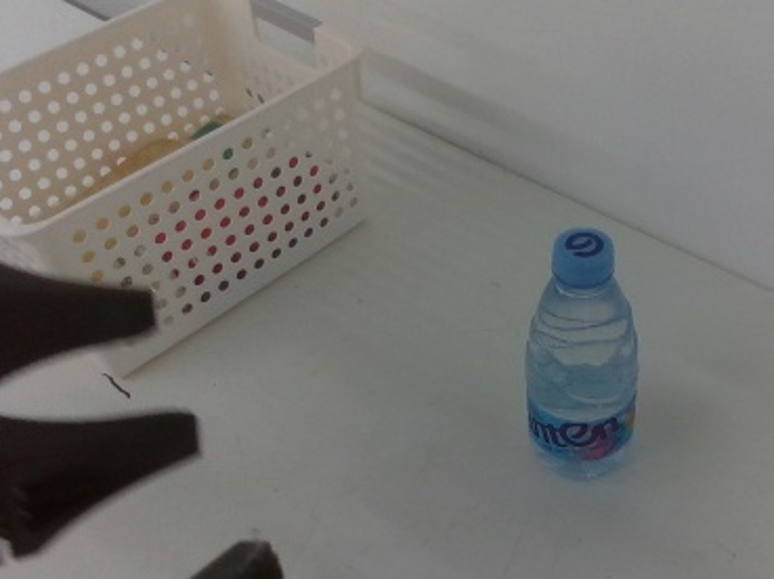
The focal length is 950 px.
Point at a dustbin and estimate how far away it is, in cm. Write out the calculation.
Position in the image: (292, 114)
Endpoints: (78, 38), (247, 294)
Size in pixels = sqrt((247 - 78)**2 + (294 - 38)**2) = 307 px
True size ~ 21.0 cm
Distance = focal length * true size / size in pixels = 950 * 21.0 / 307 = 65.0 cm
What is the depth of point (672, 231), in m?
0.73
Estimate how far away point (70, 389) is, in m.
0.64
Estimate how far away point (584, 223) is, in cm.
75.3
